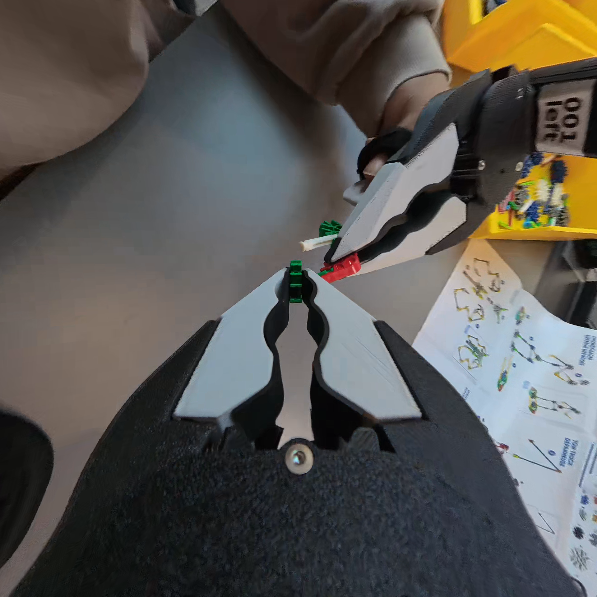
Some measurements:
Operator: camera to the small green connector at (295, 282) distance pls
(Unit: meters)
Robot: 0.135
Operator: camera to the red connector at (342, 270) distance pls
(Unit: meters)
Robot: 0.144
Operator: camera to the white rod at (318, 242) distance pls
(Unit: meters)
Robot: 0.152
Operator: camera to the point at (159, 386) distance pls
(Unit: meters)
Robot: 0.071
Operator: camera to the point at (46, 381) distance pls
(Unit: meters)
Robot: 0.191
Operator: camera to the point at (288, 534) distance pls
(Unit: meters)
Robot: 0.042
